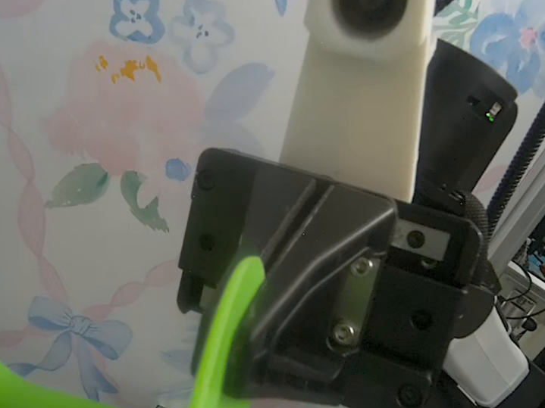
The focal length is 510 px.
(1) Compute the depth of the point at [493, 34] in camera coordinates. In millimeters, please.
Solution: 621 mm.
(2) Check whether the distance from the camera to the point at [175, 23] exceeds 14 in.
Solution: Yep.
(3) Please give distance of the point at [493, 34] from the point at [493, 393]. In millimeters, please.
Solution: 380 mm.
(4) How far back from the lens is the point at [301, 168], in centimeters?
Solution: 18.9 cm.
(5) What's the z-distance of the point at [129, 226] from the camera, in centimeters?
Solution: 64.3 cm.
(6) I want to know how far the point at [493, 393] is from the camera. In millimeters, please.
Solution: 458 mm.
